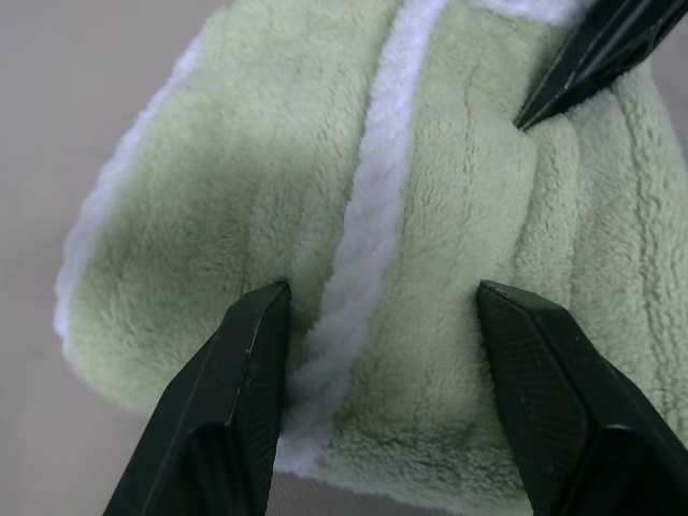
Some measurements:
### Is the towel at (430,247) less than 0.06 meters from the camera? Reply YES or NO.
NO

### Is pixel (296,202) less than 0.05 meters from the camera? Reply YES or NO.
NO

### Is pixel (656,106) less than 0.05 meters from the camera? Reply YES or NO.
NO

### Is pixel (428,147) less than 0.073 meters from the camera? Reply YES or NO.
NO

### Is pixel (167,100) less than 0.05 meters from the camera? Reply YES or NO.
NO

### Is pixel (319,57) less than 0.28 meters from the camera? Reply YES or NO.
YES

